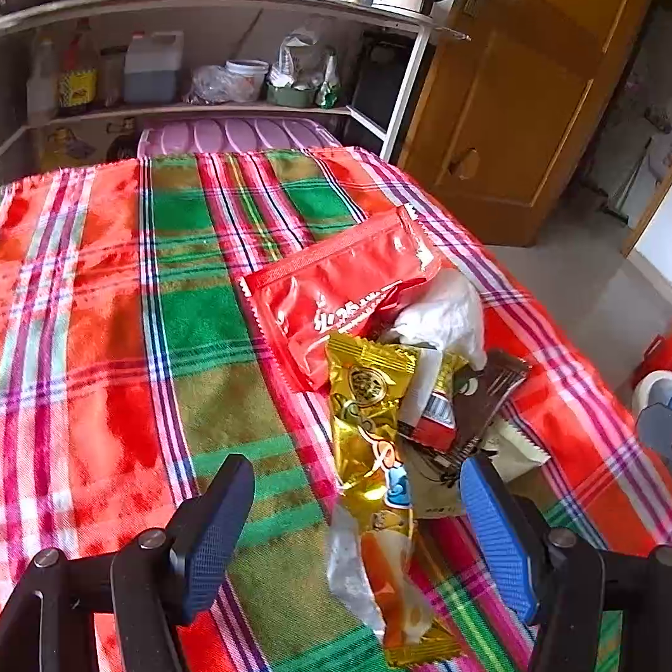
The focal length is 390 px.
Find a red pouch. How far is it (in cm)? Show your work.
Pixel: (345, 289)
Opposite edges: (267, 345), (434, 246)
Apparent span = √((434 − 267)² + (345 − 246)²) = 194 px
Physical span ≈ 9.4 cm
Depth = focal length × physical span / apparent span = 390 × 9.4 / 194 = 18.9 cm
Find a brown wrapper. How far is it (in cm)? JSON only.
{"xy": [491, 395], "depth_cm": 18.4}
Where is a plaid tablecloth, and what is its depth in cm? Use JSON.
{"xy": [47, 327], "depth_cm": 15.2}
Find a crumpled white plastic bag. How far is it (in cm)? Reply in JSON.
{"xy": [443, 313], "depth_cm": 17.4}
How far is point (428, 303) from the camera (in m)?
0.175
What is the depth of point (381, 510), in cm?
11.3
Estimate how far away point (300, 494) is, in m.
0.142
